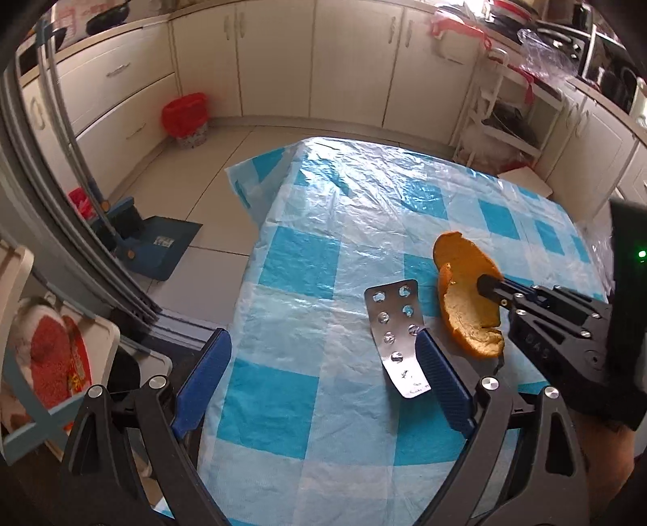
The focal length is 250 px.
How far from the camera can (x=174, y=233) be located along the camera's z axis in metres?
0.73

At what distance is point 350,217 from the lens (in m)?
0.22

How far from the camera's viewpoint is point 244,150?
1.05m

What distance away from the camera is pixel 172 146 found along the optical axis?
1079 millimetres

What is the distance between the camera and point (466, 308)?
15.9 centimetres

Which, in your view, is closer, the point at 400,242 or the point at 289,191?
the point at 400,242

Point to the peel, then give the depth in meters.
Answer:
(465, 299), 0.163 meters

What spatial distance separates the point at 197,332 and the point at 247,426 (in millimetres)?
532

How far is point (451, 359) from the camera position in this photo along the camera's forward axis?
8.2cm

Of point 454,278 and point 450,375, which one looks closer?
point 450,375

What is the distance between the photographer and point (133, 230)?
588mm

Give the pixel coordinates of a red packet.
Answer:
(49,356)

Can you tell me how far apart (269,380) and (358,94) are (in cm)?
120.8

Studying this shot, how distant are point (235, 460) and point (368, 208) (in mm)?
233

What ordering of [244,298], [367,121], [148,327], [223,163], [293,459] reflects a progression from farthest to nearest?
[367,121]
[223,163]
[148,327]
[244,298]
[293,459]

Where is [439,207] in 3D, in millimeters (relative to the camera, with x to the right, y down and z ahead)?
(128, -61, 247)

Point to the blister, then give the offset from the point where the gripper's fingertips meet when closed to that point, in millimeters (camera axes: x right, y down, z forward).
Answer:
(398, 340), offset (54, 19, 33)

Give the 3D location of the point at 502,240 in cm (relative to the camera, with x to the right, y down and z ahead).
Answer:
(20.8, -2.7, 23.0)

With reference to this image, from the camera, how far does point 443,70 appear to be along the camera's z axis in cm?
75.4

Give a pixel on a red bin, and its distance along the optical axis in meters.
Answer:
(185, 119), 0.915 meters

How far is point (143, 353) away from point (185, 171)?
87.1 centimetres
